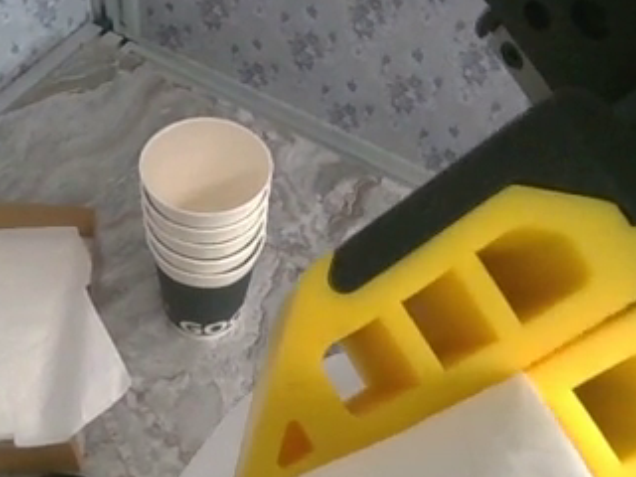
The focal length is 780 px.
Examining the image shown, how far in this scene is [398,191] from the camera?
770 millimetres

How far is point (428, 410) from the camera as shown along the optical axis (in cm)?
9.8

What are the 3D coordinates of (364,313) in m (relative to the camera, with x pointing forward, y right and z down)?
(0.099, 0.006, 0.009)

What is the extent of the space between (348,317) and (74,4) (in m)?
0.861

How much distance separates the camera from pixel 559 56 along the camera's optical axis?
124 mm

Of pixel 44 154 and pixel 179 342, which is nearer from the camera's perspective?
pixel 179 342

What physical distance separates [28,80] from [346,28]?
33.7 centimetres

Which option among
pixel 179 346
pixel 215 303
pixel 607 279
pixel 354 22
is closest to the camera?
pixel 607 279

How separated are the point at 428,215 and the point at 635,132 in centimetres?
2.6

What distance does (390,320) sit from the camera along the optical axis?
0.099 meters

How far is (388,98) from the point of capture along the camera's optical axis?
2.722ft

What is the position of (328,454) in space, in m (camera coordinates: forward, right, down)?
(0.098, 0.001, 0.027)

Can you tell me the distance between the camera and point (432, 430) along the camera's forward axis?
9.0 cm

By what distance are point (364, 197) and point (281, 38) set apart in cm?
21.0

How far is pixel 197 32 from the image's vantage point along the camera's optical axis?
89.7cm

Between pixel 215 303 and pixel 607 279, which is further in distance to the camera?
pixel 215 303

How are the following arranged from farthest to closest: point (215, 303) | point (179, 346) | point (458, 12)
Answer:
point (458, 12) > point (179, 346) > point (215, 303)

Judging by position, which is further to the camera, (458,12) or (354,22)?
(354,22)

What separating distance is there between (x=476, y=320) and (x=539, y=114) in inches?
1.01

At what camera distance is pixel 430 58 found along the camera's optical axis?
773 mm

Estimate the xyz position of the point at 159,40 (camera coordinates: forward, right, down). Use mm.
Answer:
(935, -190, -237)

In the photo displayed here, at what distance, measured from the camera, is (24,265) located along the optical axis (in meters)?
0.630
